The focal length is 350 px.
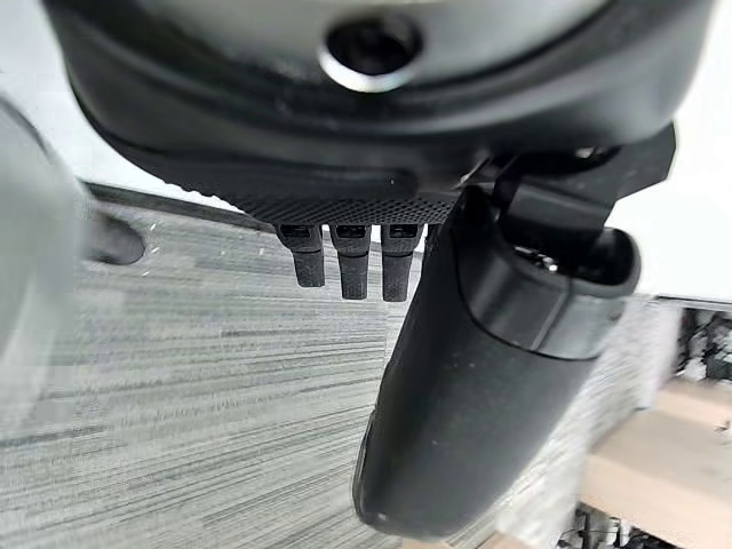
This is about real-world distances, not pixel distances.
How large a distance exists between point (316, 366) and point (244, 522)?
0.34 meters

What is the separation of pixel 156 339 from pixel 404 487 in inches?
23.99

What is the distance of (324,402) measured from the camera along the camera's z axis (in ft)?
2.69

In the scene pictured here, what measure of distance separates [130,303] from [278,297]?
0.24 m

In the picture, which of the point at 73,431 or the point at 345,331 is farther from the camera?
the point at 345,331

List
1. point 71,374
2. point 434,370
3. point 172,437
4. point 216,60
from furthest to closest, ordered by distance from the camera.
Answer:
point 172,437 > point 71,374 > point 434,370 > point 216,60

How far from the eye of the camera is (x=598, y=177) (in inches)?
2.21

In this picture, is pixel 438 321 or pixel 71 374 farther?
pixel 71 374

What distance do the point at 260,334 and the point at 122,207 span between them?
0.31m

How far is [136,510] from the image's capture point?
572 millimetres

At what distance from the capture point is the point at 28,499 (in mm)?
468

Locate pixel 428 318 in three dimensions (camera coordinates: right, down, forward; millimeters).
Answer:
(9, 6, 65)

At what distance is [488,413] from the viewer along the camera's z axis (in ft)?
0.21

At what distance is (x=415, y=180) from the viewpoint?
0.06m

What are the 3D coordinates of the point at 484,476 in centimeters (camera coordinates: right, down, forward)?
(2.1, 3.9, 7.2)

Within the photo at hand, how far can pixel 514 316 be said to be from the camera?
0.185 ft

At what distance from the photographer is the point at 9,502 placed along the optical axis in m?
0.45

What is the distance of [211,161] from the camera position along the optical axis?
2.27 inches

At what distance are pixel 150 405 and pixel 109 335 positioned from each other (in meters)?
0.13

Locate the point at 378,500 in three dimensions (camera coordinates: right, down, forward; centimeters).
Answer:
(-0.1, 5.0, 8.3)

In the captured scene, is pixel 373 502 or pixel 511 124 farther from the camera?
pixel 373 502

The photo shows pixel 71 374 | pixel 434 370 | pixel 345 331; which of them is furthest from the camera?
pixel 345 331
